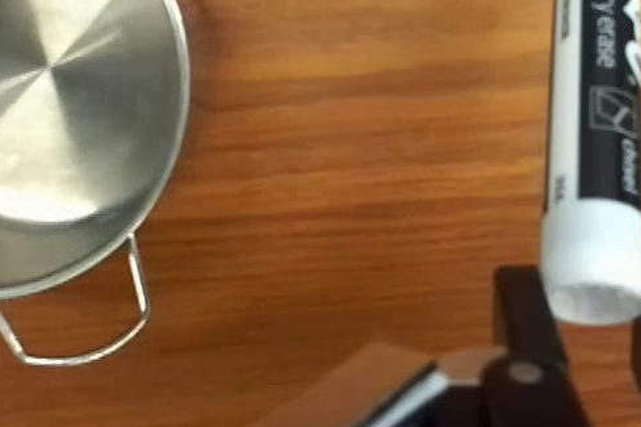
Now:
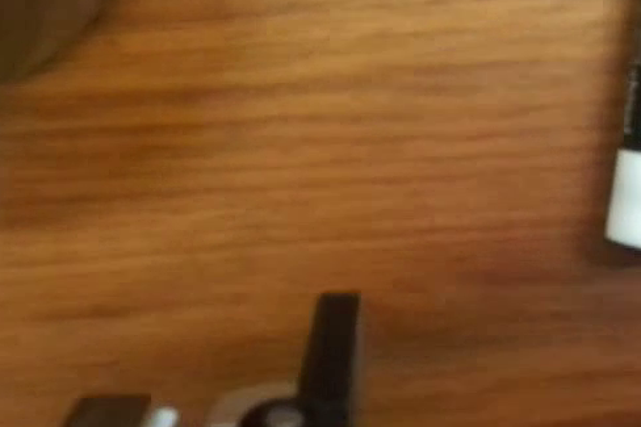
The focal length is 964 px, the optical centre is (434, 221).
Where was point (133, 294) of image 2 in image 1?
[185, 340]
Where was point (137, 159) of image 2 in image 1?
[189, 259]
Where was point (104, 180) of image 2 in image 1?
[168, 272]
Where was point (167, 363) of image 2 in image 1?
[206, 381]
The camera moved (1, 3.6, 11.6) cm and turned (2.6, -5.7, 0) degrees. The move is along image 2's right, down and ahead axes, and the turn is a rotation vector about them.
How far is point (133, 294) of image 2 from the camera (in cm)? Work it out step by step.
Match in image 1: (185, 340)
Lens distortion: small
Without the rotation = (185, 340) rotated by (-2.6, 5.7, 0) degrees = (284, 382)
Disparity in x = 284 − 133 = 151 px
Pixels from centre = 284 − 434 = -150 px
Depth = (focal length × move right − pixels from centre × move ahead) / disparity = (964 × 1 − (-150) × 11.6) / 151 = (964 − (-1740)) / 151 = 2704 / 151 = 17.9 cm
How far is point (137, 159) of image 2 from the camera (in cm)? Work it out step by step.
Match in image 1: (189, 259)
Lens distortion: small
Without the rotation = (189, 259) rotated by (-2.6, 5.7, 0) degrees = (288, 302)
Disparity in x = 288 − 137 = 151 px
Pixels from centre = 288 − 434 = -146 px
Depth = (focal length × move right − pixels from centre × move ahead) / disparity = (964 × 1 − (-146) × 11.6) / 151 = (964 − (-1693.6)) / 151 = 2657.6 / 151 = 17.6 cm
